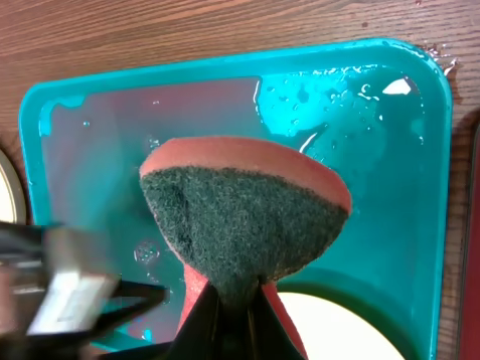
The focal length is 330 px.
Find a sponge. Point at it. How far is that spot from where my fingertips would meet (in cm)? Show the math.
Where the fingertips would meet: at (230, 299), depth ~ 9.5 cm
Sponge: at (249, 201), depth ~ 8.3 cm
Ahead = object depth - fingertip depth = 8.3 - 9.5 = -1.2 cm
Right of the fingertips ~ 0.5 cm
Down from the fingertips ~ -2.9 cm
Distance = sqrt(ahead**2 + right**2 + down**2) = sqrt((-1.2)**2 + 0.5**2 + (-2.9)**2) = 3.2 cm
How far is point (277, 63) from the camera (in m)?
0.25
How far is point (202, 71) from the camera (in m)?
0.27
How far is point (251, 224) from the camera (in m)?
0.08
